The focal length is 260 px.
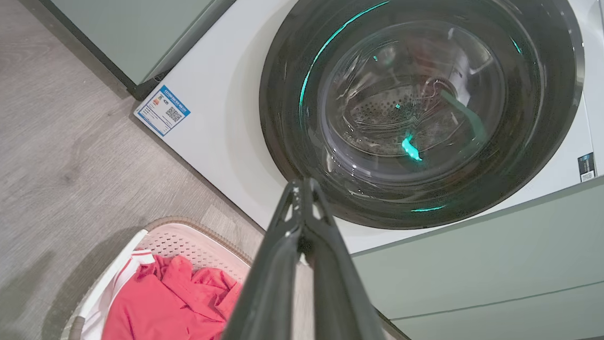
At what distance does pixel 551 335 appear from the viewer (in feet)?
2.858

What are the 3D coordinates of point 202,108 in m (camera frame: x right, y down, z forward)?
(-0.190, -0.117, 0.497)

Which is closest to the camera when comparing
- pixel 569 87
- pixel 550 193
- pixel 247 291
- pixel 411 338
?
pixel 247 291

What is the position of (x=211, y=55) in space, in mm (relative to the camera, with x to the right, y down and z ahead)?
(-152, -191, 427)

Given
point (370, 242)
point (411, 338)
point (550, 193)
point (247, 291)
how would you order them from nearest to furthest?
point (247, 291) → point (550, 193) → point (370, 242) → point (411, 338)

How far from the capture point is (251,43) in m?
0.400

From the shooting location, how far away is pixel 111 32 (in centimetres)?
44.7

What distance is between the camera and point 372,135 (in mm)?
495

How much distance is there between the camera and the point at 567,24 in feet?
0.920

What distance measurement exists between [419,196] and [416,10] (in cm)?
32.9

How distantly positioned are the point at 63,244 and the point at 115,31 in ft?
1.196

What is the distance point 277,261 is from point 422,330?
1.210 m

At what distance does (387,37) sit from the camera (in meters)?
0.363

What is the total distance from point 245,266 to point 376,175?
29.9cm

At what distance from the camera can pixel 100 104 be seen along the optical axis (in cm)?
53.2

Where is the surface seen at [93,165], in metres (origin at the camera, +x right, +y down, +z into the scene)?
(-0.384, -0.008, 0.480)

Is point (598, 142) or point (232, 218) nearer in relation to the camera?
point (598, 142)

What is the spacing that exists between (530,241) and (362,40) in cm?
61.4

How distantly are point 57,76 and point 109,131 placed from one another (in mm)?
137

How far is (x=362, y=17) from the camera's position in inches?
13.35

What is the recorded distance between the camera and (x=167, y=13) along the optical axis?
0.407 meters

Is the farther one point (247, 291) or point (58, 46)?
point (58, 46)

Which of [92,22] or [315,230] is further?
[92,22]
